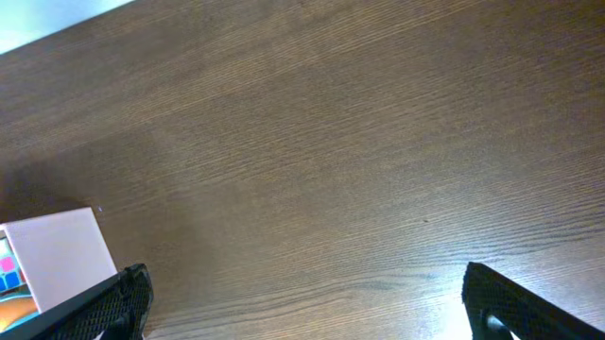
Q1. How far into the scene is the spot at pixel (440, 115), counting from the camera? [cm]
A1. Around 33.7 cm.

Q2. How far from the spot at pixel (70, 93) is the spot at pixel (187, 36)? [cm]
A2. 17.4 cm

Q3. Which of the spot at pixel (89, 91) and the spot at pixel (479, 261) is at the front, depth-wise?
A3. Should be the spot at pixel (479, 261).

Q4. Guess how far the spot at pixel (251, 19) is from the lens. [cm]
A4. That's 36.1 cm.

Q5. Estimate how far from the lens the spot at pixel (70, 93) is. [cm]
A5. 39.2 cm or so.

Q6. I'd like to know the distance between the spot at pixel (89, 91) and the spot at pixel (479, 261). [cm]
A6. ~51.2 cm

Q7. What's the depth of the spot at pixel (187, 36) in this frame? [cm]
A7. Estimated at 37.1 cm.

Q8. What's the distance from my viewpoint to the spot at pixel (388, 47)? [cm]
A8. 34.2 cm, roughly.

